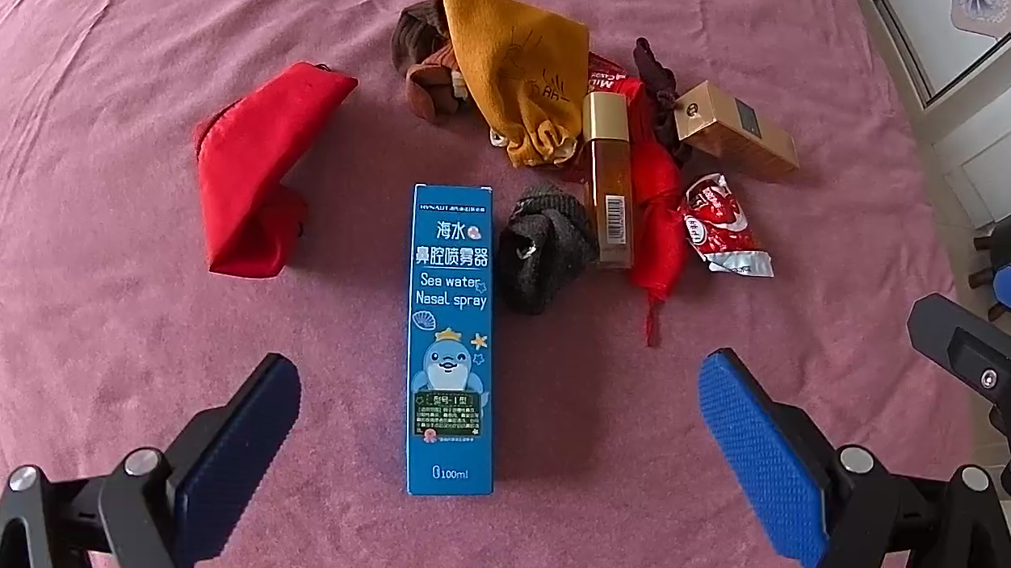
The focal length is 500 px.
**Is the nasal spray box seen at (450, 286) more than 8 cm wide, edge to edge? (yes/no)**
No.

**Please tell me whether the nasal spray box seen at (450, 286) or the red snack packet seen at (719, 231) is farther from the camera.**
It's the red snack packet.

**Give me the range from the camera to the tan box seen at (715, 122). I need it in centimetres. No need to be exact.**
Somewhere near 31 cm.

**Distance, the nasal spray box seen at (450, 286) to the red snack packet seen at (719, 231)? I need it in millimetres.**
Somewhere around 187 mm.

